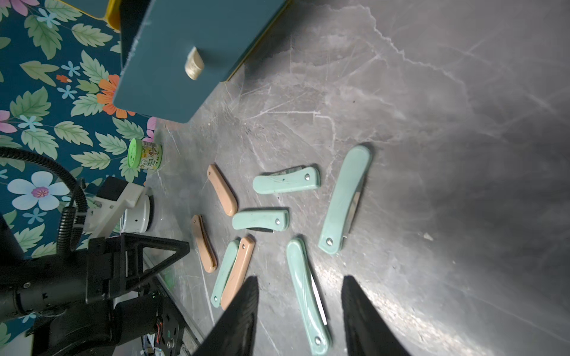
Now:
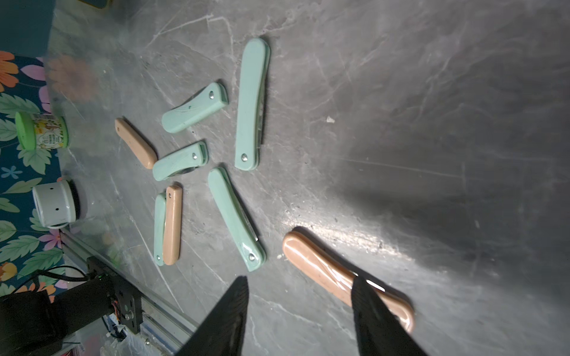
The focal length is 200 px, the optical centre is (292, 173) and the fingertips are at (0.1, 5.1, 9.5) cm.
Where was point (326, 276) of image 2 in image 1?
out of view
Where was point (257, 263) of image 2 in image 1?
[322, 349]
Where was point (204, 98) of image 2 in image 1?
[299, 177]
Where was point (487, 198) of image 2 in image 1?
out of view
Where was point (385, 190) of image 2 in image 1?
[488, 329]
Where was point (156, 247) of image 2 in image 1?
[216, 288]
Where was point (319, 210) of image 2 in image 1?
[403, 320]
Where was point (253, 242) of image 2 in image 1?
[322, 325]
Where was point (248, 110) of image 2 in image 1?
[342, 203]
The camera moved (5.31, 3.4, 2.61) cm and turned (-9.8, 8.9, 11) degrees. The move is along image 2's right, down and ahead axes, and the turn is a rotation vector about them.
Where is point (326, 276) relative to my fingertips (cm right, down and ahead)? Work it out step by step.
Same point in image 1: out of view, so can't triangulate
Depth by eye ≈ 14.3 cm
Right of the camera ≈ 2.4 cm
Down from the camera ≈ 6.9 cm
From the fingertips = (right, down, depth) − fingertips = (2.4, 6.9, 14.3) − (0.1, 5.1, 9.5) = (2.3, 1.8, 4.8) cm
Would the fingertips close on that exact spot? no
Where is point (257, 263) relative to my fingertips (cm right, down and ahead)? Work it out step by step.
Same point in image 1: (322, 349)
Lens distortion: small
With the camera's turn undone = (322, 349) rotated by (9.8, -8.9, -11) degrees = (315, 288)
Parallax in x = 315 − 257 = 58 px
Pixels from centre = 315 − 292 = 23 px
Depth = (focal length × move right − pixels from centre × move ahead) / parallax = (200 × 5.31 − 23 × 2.61) / 58 = (1062 − 60.03) / 58 = 1001.97 / 58 = 17.3 cm
Right of the camera ≈ -3.0 cm
Down from the camera ≈ 7.3 cm
From the fingertips = (right, down, depth) − fingertips = (-3.0, 7.3, 17.3) − (0.1, 5.1, 9.5) = (-3.1, 2.2, 7.8) cm
Would the fingertips close on that exact spot? no
